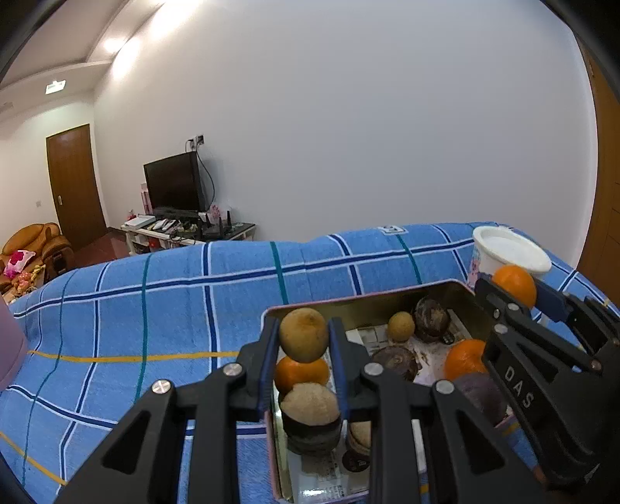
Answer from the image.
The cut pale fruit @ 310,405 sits 11.7 cm from the camera.
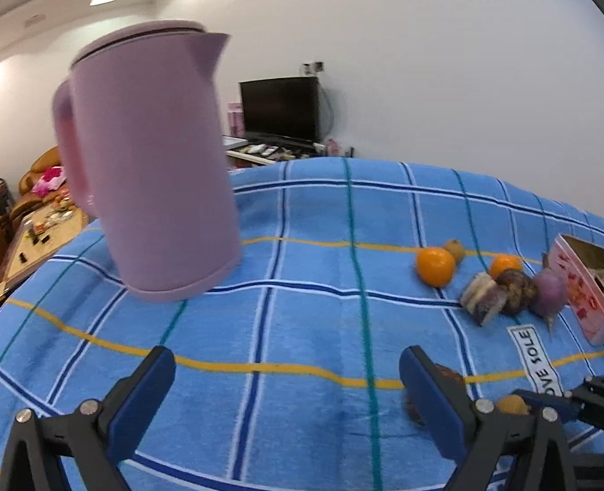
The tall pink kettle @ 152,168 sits 17.2 cm from the camera.
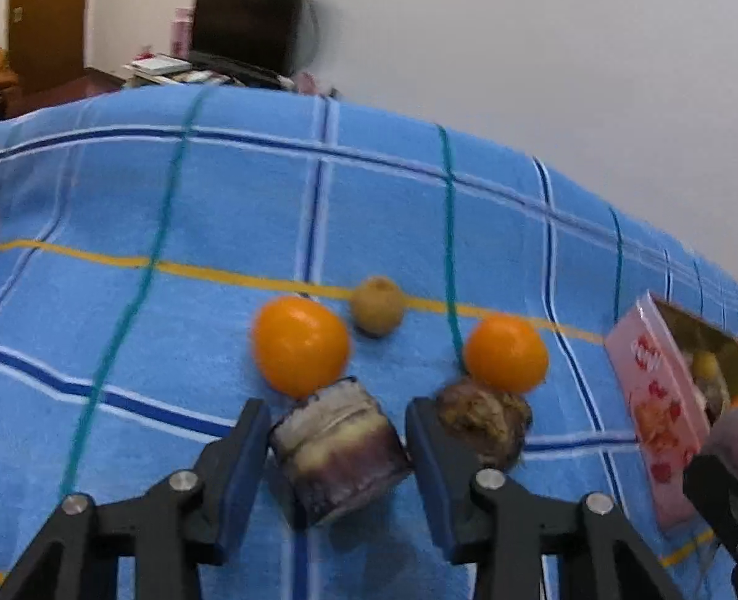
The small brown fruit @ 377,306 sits 16.9 cm from the camera.
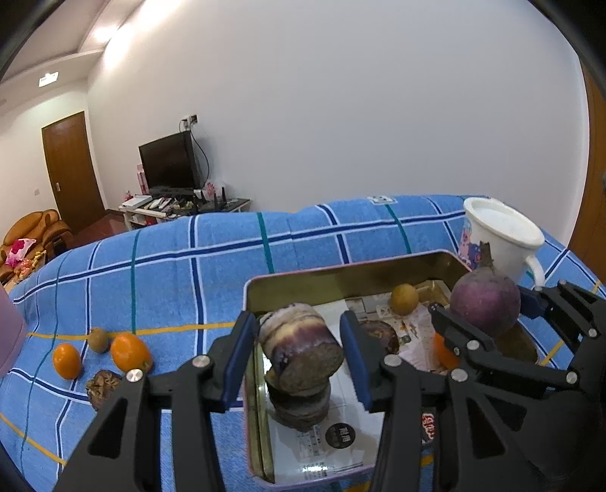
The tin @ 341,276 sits 19.7 cm from the camera.
